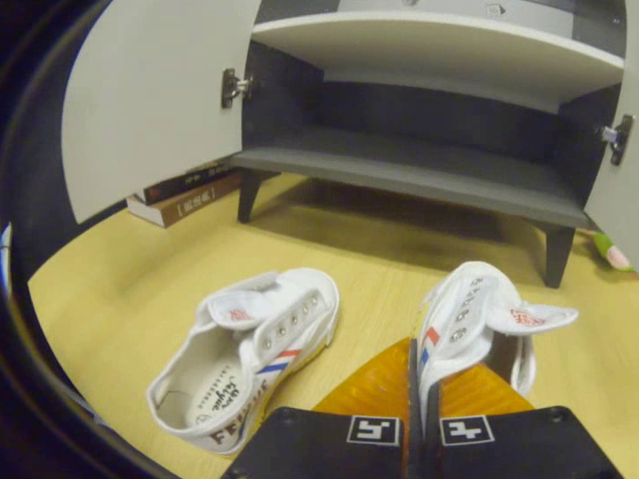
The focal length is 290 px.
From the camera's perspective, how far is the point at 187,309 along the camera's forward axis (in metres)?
0.297

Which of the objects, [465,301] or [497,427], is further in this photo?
[465,301]

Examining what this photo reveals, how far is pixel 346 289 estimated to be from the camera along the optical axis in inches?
12.40

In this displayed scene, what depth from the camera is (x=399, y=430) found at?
63 mm

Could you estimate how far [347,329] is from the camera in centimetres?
26.5

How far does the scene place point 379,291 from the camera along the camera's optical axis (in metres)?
0.306

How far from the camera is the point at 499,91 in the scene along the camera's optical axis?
13.78 inches

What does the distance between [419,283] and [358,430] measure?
267mm

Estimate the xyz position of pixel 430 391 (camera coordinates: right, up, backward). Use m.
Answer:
(0.038, -0.069, -0.091)

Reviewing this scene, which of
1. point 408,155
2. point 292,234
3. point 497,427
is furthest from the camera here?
point 292,234

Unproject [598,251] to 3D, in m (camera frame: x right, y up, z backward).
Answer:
(0.461, -0.030, -0.307)

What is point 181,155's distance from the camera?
0.958ft

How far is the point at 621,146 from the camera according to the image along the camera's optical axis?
0.134m

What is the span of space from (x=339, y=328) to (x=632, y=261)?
0.277 metres

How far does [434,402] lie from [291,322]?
0.147 metres

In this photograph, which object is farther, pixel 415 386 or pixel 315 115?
pixel 315 115

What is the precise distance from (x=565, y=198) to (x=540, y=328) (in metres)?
0.239

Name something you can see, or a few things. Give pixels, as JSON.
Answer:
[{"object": "floor", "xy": [113, 294]}]
